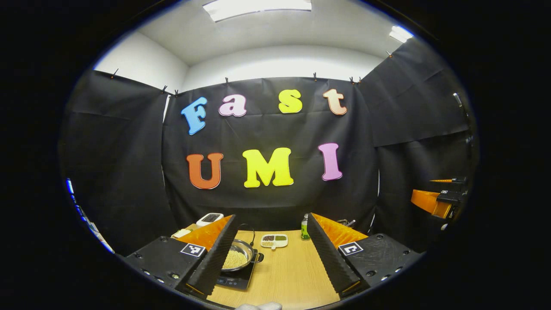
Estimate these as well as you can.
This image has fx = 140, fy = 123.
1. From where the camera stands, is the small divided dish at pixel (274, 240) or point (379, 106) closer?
small divided dish at pixel (274, 240)
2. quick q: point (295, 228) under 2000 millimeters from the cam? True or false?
True
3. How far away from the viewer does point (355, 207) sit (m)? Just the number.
0.884
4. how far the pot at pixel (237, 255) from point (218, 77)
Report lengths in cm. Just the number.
174.1
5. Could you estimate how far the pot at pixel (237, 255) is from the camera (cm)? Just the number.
48.0
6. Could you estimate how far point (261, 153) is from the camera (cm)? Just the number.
94.6
